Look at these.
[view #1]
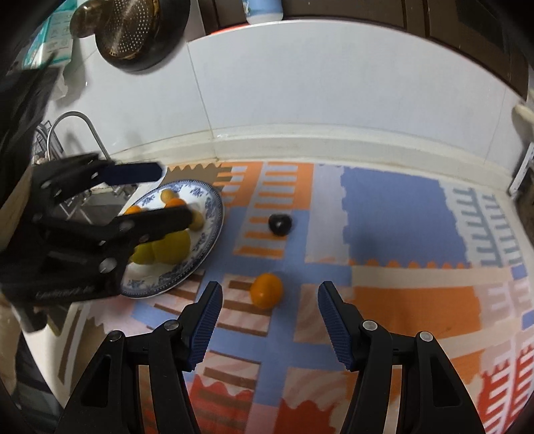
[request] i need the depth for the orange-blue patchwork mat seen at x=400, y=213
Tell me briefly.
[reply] About 243mm.
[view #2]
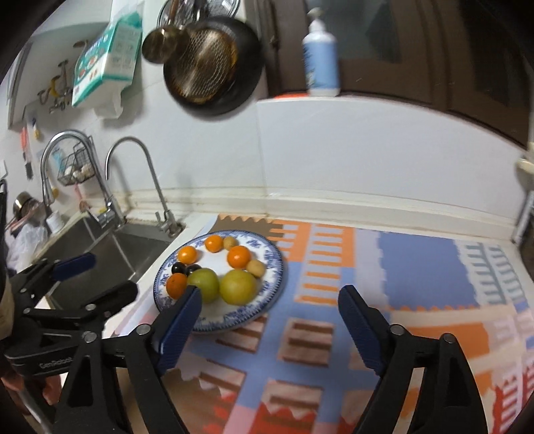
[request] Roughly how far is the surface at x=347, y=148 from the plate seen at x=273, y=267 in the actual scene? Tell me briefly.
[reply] ~248mm
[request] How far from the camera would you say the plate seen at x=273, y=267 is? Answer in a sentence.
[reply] It's 311mm away.
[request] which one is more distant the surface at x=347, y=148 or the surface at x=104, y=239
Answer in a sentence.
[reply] That would be the surface at x=104, y=239.
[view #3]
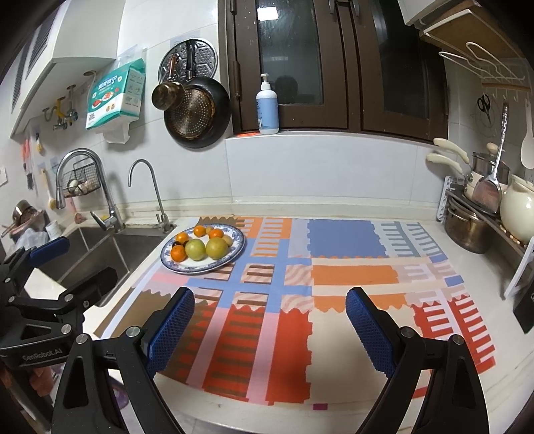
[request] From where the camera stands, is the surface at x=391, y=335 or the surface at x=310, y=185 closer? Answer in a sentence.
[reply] That's the surface at x=391, y=335.
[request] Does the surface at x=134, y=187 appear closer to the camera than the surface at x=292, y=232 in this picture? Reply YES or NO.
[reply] NO
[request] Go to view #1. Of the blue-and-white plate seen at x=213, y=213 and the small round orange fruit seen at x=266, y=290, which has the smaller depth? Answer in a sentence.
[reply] Pretty sure it's the small round orange fruit.
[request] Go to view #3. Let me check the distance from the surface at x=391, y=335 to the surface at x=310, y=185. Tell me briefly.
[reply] ~556mm
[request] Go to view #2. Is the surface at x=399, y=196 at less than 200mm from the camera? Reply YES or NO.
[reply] NO
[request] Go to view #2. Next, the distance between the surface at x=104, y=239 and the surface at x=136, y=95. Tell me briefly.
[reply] Best guess: 439mm.
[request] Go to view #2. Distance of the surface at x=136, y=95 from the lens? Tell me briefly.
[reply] 363mm from the camera.
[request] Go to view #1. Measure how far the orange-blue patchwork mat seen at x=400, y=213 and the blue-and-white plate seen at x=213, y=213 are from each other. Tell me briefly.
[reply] Just about 259mm.
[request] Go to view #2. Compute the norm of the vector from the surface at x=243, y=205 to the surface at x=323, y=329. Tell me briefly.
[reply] Just about 321mm.
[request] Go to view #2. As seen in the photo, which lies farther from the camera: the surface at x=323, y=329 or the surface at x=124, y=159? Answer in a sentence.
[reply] The surface at x=124, y=159 is farther.
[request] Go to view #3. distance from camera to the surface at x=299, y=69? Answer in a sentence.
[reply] That's 482mm.
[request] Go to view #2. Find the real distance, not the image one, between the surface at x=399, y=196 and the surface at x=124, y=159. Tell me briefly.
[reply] Somewhere around 752mm.
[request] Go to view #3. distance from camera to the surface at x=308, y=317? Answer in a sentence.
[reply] The depth is 305mm.
